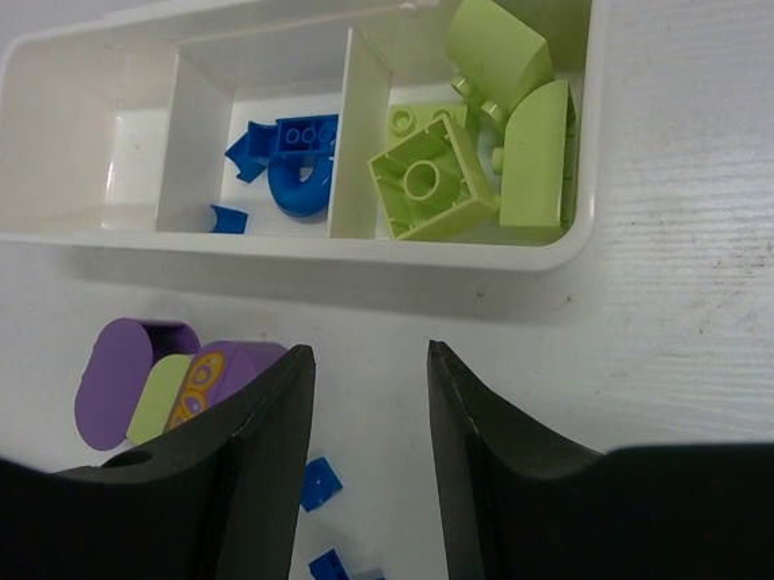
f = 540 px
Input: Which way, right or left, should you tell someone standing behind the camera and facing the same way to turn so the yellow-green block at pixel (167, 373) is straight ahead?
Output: left
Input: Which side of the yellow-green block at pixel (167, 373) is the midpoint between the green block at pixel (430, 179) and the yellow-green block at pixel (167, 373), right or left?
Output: right
